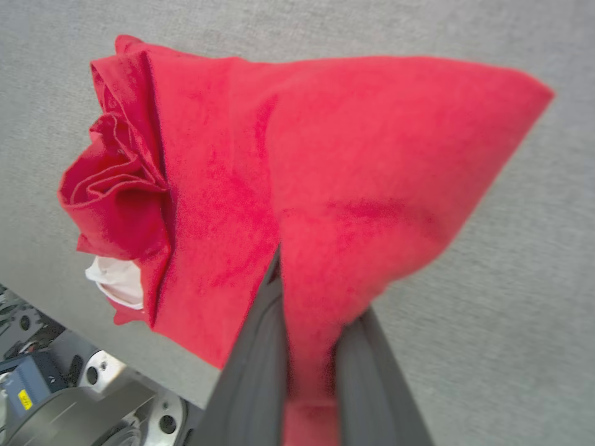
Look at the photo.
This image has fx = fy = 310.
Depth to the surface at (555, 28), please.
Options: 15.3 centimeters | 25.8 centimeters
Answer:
15.3 centimeters
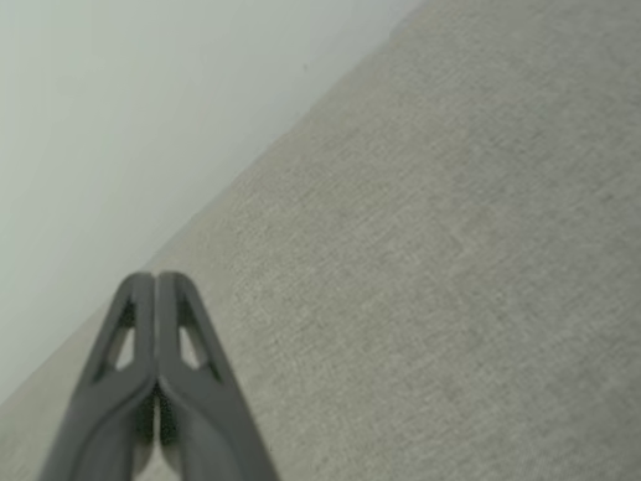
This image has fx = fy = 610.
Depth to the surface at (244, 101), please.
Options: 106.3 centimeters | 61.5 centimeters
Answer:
61.5 centimeters
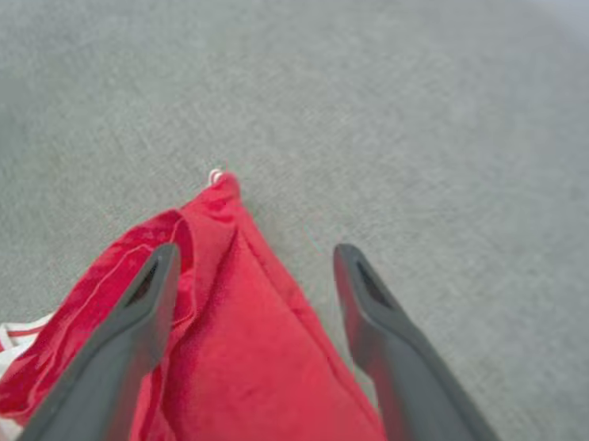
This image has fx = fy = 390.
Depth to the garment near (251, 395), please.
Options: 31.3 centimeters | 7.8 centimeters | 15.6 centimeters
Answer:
15.6 centimeters
